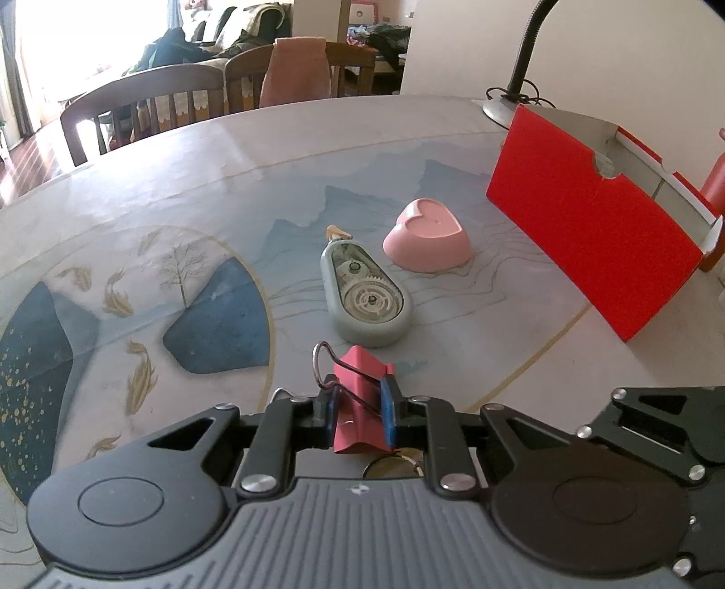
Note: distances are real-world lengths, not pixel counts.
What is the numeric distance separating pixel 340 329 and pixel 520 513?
160 mm

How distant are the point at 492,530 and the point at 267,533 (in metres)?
0.04

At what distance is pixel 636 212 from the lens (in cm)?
18.6

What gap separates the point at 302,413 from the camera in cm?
10.2

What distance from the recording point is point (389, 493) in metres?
0.06

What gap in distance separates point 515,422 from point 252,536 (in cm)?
7.3

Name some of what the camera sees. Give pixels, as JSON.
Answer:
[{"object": "red open box", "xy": [589, 227]}, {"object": "red binder clip", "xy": [358, 385]}, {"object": "round table", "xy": [181, 190]}, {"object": "grey-green correction tape dispenser", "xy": [367, 295]}, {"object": "desk lamp", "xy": [521, 59]}, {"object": "pink heart-shaped dish", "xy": [428, 236]}]

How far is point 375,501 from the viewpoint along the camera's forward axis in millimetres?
55

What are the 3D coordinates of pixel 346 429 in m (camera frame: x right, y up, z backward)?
(-0.005, -0.050, -0.128)

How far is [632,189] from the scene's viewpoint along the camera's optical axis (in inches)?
7.22

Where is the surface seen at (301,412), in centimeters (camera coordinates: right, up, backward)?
(-1.8, -3.4, -10.2)

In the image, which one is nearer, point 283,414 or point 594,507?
point 594,507

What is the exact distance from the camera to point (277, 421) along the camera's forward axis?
0.290ft

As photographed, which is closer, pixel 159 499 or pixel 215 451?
pixel 159 499

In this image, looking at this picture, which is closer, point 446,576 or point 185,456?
point 446,576

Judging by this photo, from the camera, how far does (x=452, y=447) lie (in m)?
0.07

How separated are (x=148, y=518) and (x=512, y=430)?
86mm

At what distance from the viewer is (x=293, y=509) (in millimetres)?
52
